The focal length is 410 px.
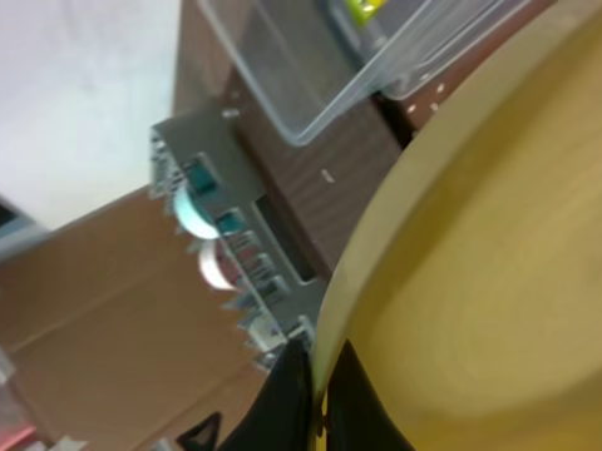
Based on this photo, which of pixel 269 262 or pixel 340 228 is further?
pixel 269 262

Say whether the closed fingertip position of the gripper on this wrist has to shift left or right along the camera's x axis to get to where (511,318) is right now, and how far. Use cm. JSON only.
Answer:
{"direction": "right", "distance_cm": 5.9}

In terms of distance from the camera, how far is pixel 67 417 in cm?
104.7

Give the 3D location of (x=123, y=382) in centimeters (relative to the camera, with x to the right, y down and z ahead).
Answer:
(-47.6, 42.3, 110.3)

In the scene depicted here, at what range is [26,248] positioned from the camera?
3.577ft

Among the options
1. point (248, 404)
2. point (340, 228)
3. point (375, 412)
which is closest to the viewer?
point (375, 412)

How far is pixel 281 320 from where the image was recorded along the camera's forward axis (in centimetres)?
59.7

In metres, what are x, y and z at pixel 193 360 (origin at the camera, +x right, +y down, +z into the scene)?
(-0.305, 0.385, 1.171)

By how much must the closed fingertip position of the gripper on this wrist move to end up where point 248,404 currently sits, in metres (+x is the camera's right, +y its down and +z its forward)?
(-0.155, 0.491, 1.106)

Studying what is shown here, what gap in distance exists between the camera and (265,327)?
2.382ft

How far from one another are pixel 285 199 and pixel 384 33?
1.078 feet

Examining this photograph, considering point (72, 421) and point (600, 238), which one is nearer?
point (600, 238)

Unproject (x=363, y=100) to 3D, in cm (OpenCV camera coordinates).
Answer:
(5.2, -10.4, 33.8)

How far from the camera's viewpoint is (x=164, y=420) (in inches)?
44.14

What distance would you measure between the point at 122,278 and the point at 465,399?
1.16 metres

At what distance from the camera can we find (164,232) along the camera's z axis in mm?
1208

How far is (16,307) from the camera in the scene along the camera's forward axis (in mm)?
1055

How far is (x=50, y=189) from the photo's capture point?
2.867 feet

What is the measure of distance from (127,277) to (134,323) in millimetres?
130

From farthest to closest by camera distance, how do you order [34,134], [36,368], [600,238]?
[36,368]
[34,134]
[600,238]

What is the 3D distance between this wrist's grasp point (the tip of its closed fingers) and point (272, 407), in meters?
0.03

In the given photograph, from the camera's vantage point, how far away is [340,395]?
67mm

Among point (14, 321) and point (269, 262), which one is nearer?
point (269, 262)

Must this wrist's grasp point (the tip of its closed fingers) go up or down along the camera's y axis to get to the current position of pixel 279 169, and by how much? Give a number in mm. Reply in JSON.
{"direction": "up", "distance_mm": 109}

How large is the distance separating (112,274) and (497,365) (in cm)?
117.7

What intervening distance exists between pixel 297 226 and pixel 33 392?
0.90m

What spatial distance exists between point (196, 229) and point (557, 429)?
537mm
